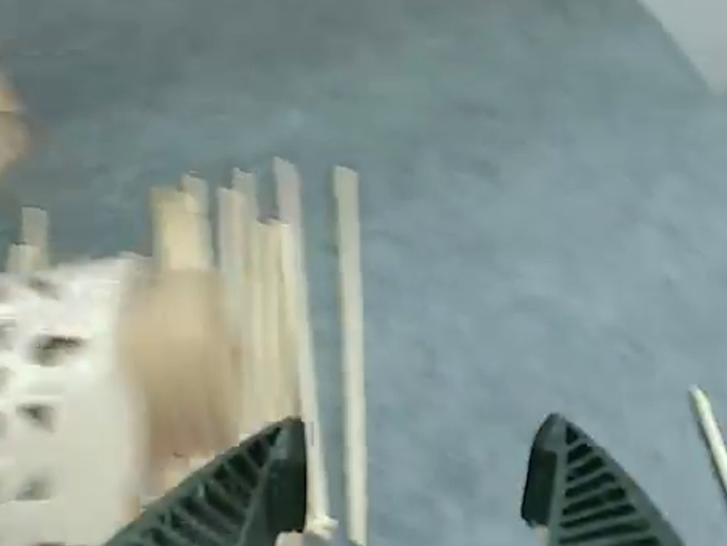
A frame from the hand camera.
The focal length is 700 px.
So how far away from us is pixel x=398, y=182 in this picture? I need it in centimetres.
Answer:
38 centimetres.
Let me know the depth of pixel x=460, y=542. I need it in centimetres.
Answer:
29 centimetres.
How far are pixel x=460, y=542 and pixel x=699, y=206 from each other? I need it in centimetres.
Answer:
23 centimetres.
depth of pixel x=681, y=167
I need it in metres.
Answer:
0.41 metres.
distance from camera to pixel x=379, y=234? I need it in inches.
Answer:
14 inches.
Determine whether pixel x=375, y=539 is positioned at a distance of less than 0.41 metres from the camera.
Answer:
Yes.
